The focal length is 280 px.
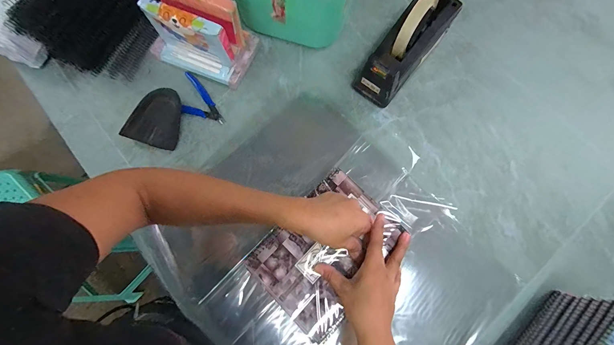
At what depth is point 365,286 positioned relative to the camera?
0.35 m

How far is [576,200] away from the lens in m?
0.49

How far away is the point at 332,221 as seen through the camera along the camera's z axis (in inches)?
13.62

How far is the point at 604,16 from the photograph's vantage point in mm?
594

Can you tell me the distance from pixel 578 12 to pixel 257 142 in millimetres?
729

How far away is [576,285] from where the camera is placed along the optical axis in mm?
450

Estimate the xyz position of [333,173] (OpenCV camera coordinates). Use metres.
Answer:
(0.041, 0.002, 0.437)

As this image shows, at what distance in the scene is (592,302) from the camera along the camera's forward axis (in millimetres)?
379

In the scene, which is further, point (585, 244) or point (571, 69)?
point (571, 69)

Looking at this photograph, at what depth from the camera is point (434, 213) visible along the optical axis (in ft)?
1.59

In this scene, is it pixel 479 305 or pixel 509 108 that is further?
pixel 509 108

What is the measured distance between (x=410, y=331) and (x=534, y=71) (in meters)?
0.55

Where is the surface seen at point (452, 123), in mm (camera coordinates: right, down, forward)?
(272, -92, 526)

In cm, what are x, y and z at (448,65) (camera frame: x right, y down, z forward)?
(28.3, -21.5, 56.4)

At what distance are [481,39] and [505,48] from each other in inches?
1.96

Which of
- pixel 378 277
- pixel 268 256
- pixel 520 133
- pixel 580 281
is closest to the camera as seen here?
pixel 378 277

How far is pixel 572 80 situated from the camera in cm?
54.2

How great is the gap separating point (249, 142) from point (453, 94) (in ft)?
1.32

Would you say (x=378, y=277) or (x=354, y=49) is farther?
(x=354, y=49)

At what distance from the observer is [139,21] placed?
0.60 m

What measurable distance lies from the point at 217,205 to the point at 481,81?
54.8cm

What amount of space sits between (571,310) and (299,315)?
1.242ft

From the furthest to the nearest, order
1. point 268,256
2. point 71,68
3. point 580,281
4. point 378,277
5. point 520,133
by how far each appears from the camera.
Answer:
point 71,68 → point 520,133 → point 580,281 → point 268,256 → point 378,277
